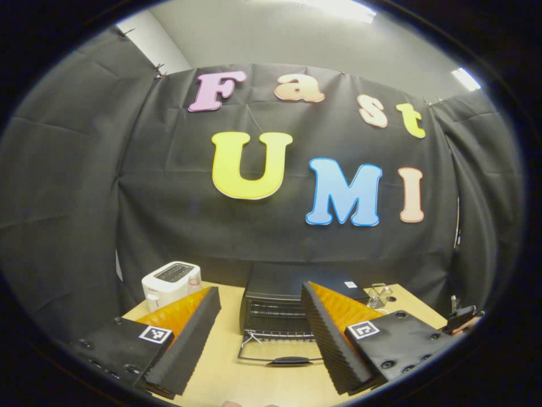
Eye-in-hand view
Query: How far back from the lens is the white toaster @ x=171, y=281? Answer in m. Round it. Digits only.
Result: 0.46
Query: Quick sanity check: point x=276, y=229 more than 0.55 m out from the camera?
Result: yes
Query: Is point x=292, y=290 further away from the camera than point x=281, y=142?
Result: no
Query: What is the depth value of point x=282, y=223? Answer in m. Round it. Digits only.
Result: 0.76
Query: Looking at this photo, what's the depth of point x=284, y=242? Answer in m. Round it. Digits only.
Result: 0.77
